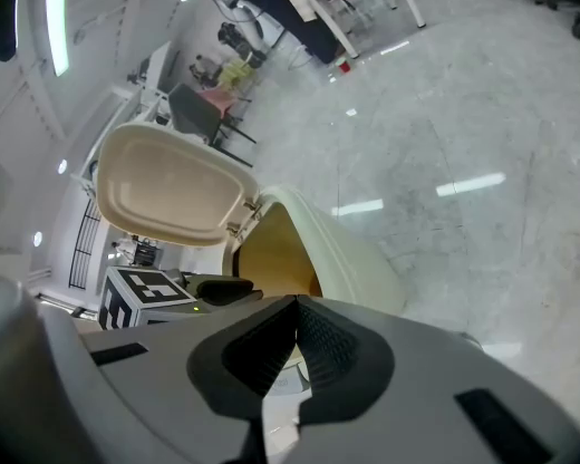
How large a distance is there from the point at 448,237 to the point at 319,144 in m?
0.693

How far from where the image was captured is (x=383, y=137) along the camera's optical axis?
53.2 cm

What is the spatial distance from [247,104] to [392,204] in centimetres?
294.7

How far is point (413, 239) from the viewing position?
1.350 ft

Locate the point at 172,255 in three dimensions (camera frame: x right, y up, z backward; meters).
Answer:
(-2.033, -0.448, -2.638)

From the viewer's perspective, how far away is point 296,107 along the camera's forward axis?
1078 millimetres

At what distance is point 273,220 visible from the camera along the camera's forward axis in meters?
0.286

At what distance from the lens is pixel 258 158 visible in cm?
128.1

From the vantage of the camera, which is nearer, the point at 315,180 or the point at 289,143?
the point at 315,180

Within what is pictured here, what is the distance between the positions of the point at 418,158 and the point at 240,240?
0.569 m

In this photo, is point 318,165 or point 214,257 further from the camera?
point 214,257

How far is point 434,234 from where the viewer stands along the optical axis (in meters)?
0.371

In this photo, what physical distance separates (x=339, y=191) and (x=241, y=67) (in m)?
3.512

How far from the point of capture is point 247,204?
270 mm

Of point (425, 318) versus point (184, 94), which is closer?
point (425, 318)

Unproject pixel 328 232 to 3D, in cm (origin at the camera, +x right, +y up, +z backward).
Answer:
(4.4, -0.1, -19.1)

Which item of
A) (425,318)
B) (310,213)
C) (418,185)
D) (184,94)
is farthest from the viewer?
(184,94)

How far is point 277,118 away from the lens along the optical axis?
4.137 feet

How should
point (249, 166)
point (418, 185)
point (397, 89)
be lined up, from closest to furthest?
point (418, 185) → point (397, 89) → point (249, 166)

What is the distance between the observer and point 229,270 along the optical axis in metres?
0.311

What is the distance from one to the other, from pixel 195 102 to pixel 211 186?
1220 millimetres

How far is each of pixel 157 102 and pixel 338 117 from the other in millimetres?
3271

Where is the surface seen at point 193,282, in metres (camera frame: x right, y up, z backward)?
(-0.131, -0.071, -0.214)
